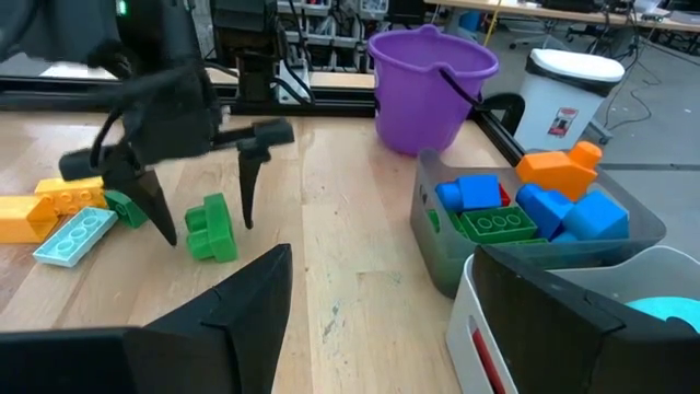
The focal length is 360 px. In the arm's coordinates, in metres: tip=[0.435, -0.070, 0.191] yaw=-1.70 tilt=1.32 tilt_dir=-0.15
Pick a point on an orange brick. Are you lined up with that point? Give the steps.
Orange brick: pixel (73, 195)
Spot straight below the gripper: below the image
Offset right in the image ≈ -0.262 m
Offset up in the image ≈ 0.196 m
Image right, in the arm's axes = (cos(yaw), sin(yaw)) = (cos(-1.70), sin(-1.70)) = (-0.129, -0.992)
Image up, in the arm's axes = (-sin(yaw), cos(yaw)) = (0.992, -0.129)
Move = offset right × image right + offset up × image up = -0.262 × (-0.129, -0.992) + 0.196 × (0.992, -0.129) = (0.228, 0.235) m
New position = tip + move = (0.435, -0.070) + (0.228, 0.235) = (0.663, 0.165) m
Distance to move = √(0.228² + 0.235²) = 0.327 m
Lined up (within 0.02 m)? 0.327 ≥ 0.02, so no
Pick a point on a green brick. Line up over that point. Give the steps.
Green brick: pixel (132, 217)
Spot straight below the gripper: below the image
Offset right in the image ≈ -0.209 m
Offset up in the image ≈ 0.190 m
Image right, in the arm's axes = (cos(yaw), sin(yaw)) = (cos(-1.70), sin(-1.70)) = (-0.129, -0.992)
Image up, in the arm's axes = (-sin(yaw), cos(yaw)) = (0.992, -0.129)
Move = offset right × image right + offset up × image up = -0.209 × (-0.129, -0.992) + 0.190 × (0.992, -0.129) = (0.215, 0.183) m
New position = tip + move = (0.435, -0.070) + (0.215, 0.183) = (0.650, 0.113) m
Distance to move = √(0.215² + 0.183²) = 0.282 m
Already lined up (within 0.02 m)? 0.282 ≥ 0.02, so no
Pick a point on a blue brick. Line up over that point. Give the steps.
Blue brick: pixel (69, 245)
Spot straight below the gripper: below the image
Offset right in the image ≈ -0.245 m
Offset up in the image ≈ 0.150 m
Image right, in the arm's axes = (cos(yaw), sin(yaw)) = (cos(-1.70), sin(-1.70)) = (-0.129, -0.992)
Image up, in the arm's axes = (-sin(yaw), cos(yaw)) = (0.992, -0.129)
Move = offset right × image right + offset up × image up = -0.245 × (-0.129, -0.992) + 0.150 × (0.992, -0.129) = (0.180, 0.224) m
New position = tip + move = (0.435, -0.070) + (0.180, 0.224) = (0.615, 0.154) m
Distance to move = √(0.180² + 0.224²) = 0.287 m
Already lined up (within 0.02 m)? 0.287 ≥ 0.02, so no
